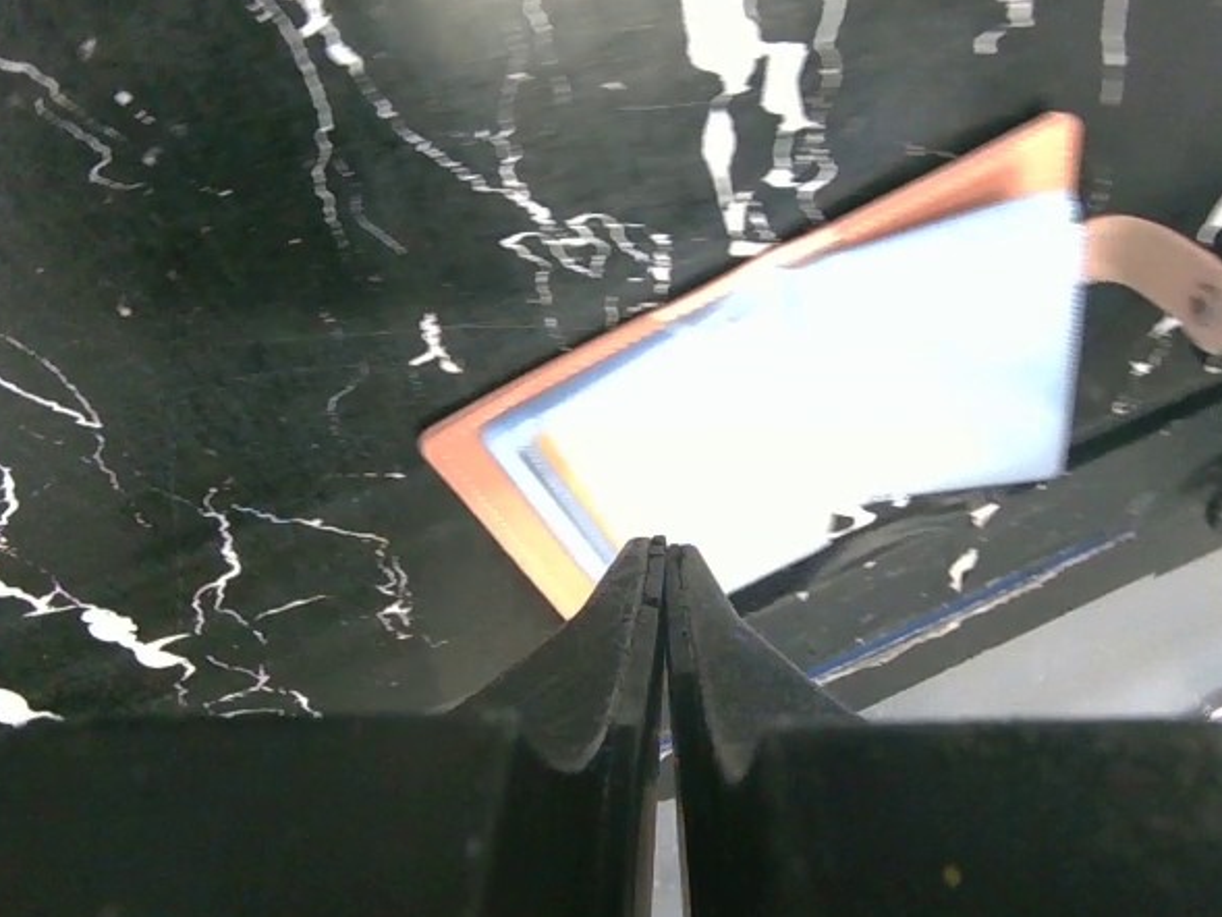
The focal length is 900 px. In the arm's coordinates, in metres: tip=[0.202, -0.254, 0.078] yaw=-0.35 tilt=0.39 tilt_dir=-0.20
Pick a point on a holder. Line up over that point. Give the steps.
Holder: pixel (519, 525)
Spot straight below the gripper: (552, 330)
Gap right in the image ≈ -0.015 m
Gap up in the image ≈ -0.055 m
Image right, in the arm's axes = (cos(yaw), sin(yaw)) = (cos(-0.35), sin(-0.35)) = (0.939, -0.343)
Image up, in the arm's axes = (-sin(yaw), cos(yaw)) = (0.343, 0.939)
Move = gap right × image right + gap up × image up = -0.015 × (0.939, -0.343) + (-0.055) × (0.343, 0.939) = (-0.033, -0.046) m
Target = tip + move = (0.202, -0.254) + (-0.033, -0.046) = (0.169, -0.300) m
Distance to move = √((-0.033)² + (-0.046)²) = 0.057 m
Lined up to begin with (within 0.02 m)? 0.057 ≥ 0.02, so no
